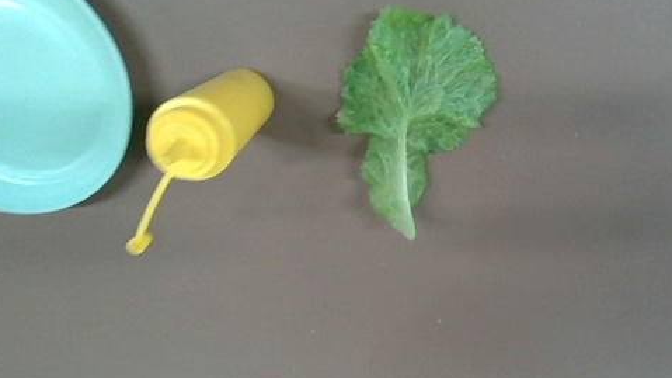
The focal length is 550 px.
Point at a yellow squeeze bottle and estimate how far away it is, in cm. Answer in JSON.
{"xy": [201, 129], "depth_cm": 29.1}
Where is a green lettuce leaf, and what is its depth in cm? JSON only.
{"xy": [418, 87], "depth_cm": 41.3}
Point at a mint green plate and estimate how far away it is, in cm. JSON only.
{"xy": [38, 87], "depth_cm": 41.6}
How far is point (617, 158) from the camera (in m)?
0.458
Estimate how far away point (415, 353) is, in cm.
53.5
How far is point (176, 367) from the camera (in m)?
0.535
